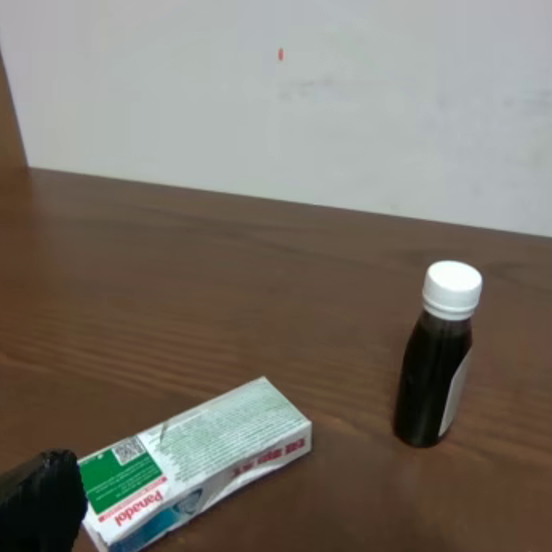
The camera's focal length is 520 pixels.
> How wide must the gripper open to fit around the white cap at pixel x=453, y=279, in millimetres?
29 millimetres
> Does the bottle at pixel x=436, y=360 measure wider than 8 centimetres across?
No
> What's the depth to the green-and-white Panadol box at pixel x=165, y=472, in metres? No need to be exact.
0.26 metres
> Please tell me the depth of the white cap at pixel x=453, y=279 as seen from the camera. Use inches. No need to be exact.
11 inches
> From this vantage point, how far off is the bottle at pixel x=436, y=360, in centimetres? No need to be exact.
29 centimetres
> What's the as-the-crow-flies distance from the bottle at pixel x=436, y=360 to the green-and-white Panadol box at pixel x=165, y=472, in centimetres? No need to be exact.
15 centimetres
